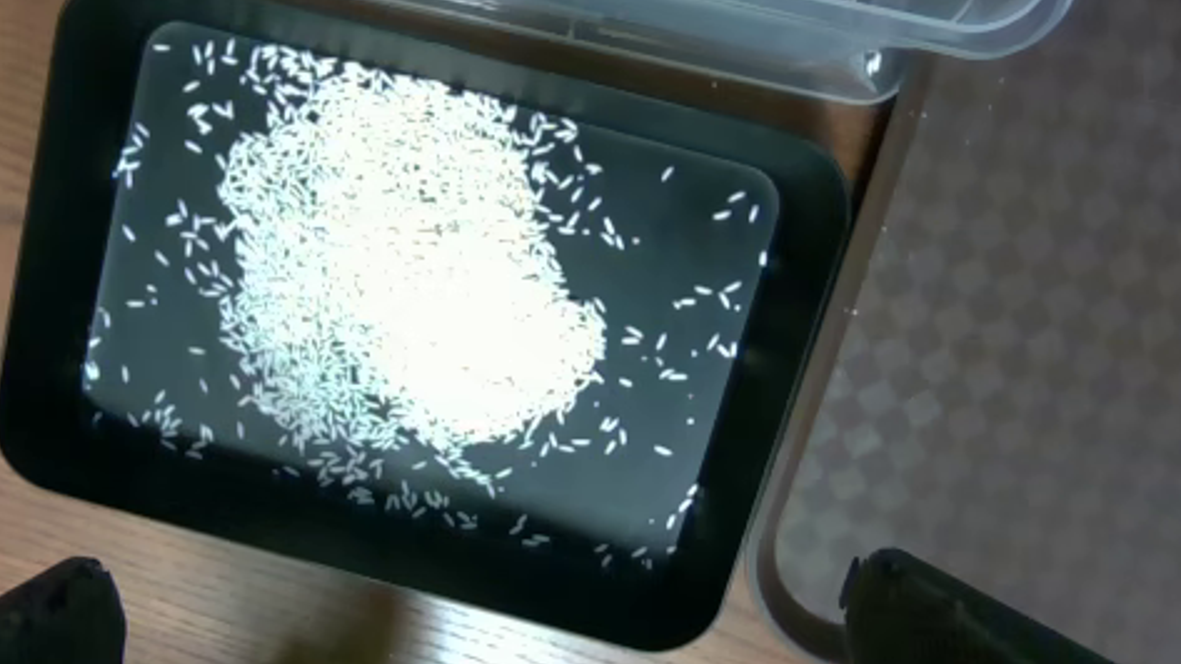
Prompt: Ignore everything else; how wide is the black tray? No need to be exact. Tell me briefly.
Response: Just about 197 mm.

Prompt: Give the true size of the black tray along its longest axis. No need to be exact. Answer in a sentence.
Response: It's 283 mm long.

